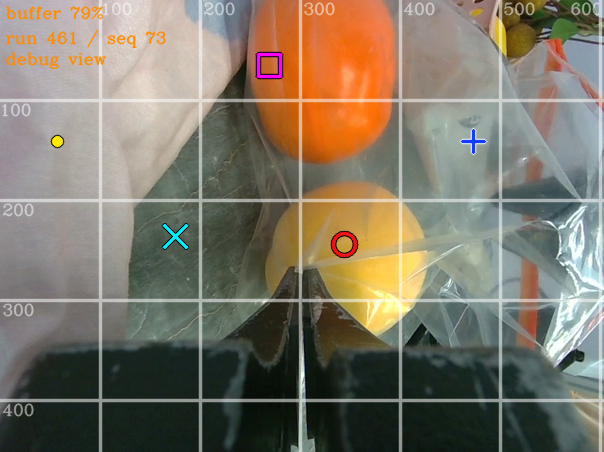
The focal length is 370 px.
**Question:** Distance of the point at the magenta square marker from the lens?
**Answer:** 15.1 centimeters.

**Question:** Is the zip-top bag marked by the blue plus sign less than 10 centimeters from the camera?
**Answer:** No.

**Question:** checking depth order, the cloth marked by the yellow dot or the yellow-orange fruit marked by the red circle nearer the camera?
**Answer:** The cloth.

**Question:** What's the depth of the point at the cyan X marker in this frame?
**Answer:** 15.4 centimeters.

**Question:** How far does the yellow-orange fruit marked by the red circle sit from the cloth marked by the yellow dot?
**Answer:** 10.6 centimeters.

